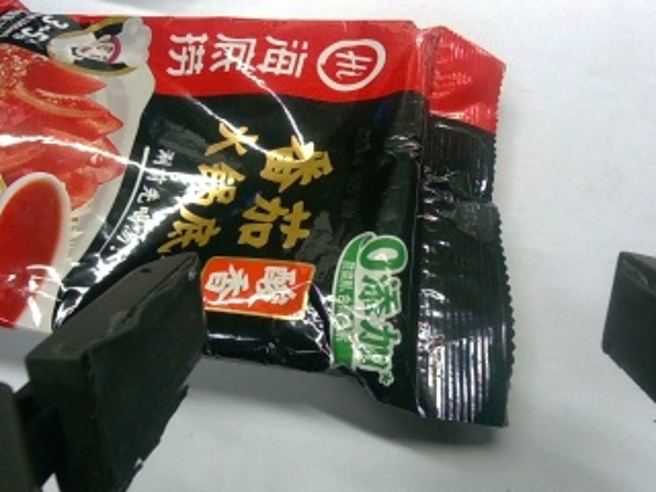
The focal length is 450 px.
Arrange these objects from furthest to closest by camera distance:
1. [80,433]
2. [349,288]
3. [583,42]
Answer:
[583,42], [349,288], [80,433]

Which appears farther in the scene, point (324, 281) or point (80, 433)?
point (324, 281)

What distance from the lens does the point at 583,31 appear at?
21.8 cm

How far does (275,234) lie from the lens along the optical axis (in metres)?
0.14

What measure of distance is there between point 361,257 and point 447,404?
4.6 cm

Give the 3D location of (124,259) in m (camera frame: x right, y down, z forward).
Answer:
(-0.061, 0.004, 0.140)

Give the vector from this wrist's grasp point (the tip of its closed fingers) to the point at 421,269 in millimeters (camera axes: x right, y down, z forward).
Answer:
(9, 0, 17)

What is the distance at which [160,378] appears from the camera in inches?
2.98

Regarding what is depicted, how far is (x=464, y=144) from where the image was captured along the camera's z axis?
157mm

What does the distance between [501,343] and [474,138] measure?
0.08 m

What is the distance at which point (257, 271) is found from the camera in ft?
0.42

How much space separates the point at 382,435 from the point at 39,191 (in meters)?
0.13

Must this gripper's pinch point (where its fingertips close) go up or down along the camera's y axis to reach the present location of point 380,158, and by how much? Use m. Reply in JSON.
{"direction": "up", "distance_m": 0.035}

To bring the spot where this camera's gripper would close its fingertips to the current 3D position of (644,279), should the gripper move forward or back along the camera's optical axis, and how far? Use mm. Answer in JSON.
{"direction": "back", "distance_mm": 34}

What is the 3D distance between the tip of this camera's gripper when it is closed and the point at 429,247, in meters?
0.03

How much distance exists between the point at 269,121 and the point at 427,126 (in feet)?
0.19

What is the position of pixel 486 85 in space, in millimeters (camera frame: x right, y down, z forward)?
(64, -64, 173)

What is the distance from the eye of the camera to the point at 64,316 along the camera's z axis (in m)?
0.13

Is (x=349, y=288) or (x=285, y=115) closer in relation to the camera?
(x=349, y=288)

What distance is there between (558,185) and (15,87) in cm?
20.8

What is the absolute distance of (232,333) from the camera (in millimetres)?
119

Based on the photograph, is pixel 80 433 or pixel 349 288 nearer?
pixel 80 433

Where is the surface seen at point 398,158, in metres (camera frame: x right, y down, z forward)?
(0.023, -0.028, 0.144)

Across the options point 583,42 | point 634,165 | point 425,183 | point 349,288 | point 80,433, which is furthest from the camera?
point 583,42

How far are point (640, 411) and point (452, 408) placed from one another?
0.213 feet

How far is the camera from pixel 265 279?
12.5 centimetres

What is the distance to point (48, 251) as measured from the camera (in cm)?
14.0
